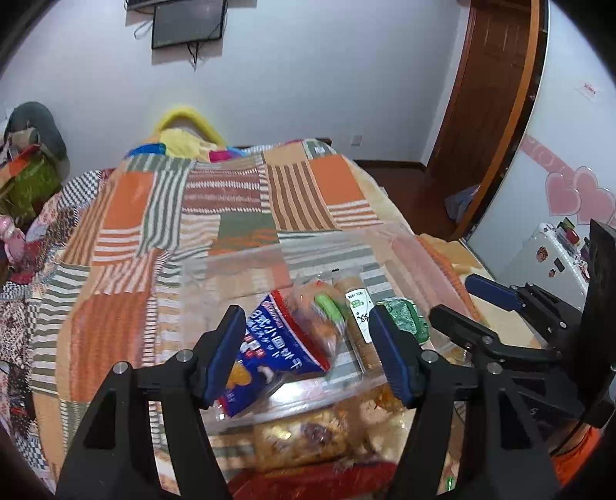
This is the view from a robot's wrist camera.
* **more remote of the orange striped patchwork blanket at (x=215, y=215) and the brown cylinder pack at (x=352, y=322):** orange striped patchwork blanket
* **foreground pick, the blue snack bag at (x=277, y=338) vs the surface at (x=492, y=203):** blue snack bag at (x=277, y=338)
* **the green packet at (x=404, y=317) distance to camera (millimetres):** 220
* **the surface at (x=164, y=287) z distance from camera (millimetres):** 275
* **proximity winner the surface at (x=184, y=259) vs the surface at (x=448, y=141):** surface at (x=184, y=259)
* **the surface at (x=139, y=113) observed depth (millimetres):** 957
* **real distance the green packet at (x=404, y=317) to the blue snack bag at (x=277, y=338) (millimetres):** 128
